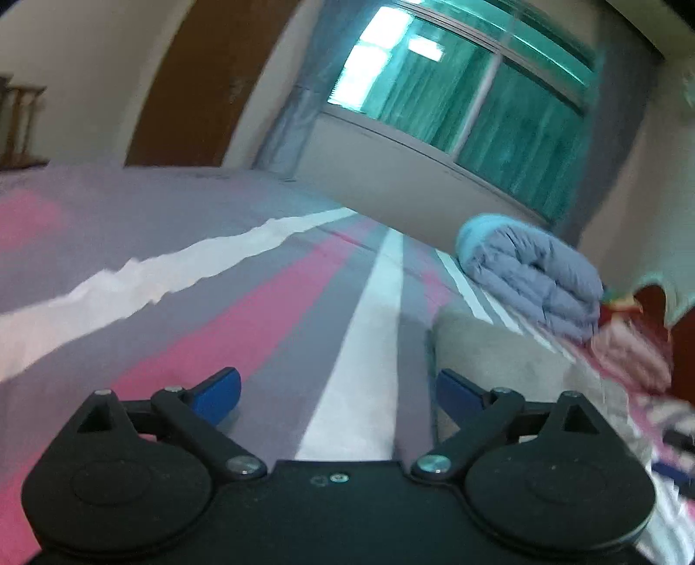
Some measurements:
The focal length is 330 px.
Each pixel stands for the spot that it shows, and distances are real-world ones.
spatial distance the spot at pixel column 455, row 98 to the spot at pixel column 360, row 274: 1671mm
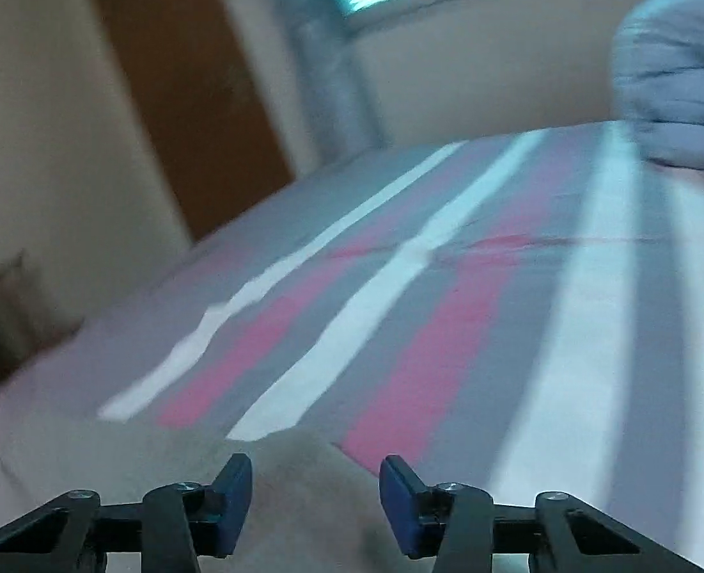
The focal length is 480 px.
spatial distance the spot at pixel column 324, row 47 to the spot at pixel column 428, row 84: 371mm
